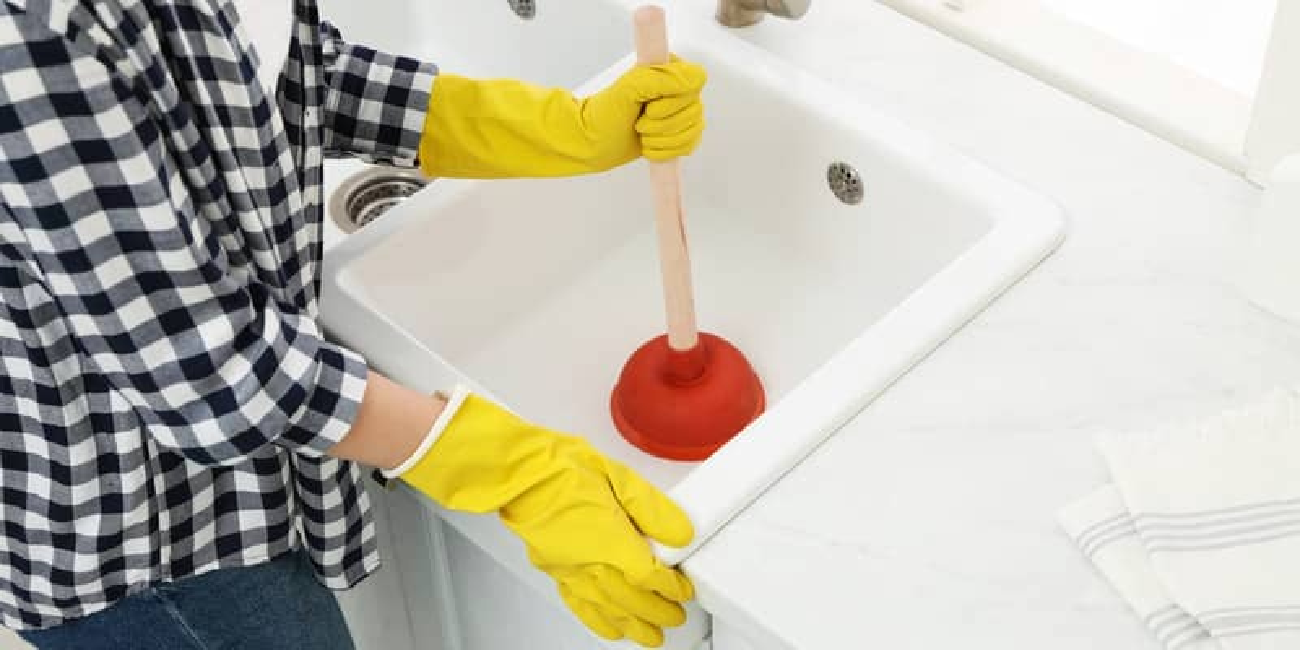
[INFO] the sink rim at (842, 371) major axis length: 0.6 m
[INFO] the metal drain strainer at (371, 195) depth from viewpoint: 2.3 m
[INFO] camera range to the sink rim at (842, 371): 1.8 m
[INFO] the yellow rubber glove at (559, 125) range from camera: 1.9 m
